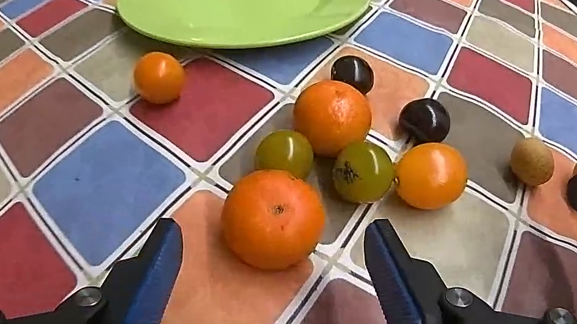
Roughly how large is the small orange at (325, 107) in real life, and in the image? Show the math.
Actual span ≈ 3.6 cm
Edge pixels: (308, 87), (354, 142)
Span in pixels = √((354 - 308)² + (142 - 87)²) = 72 px
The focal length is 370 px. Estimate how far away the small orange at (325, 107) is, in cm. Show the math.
Depth = focal length · actual span / span in pixels = 370 · 3.6 / 72 = 18.5 cm
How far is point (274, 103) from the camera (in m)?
0.221
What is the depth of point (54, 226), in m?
0.159
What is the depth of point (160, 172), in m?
0.185
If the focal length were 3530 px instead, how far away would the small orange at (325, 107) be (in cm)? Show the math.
Depth = focal length · actual span / span in pixels = 3530 · 3.6 / 72 = 176.5 cm
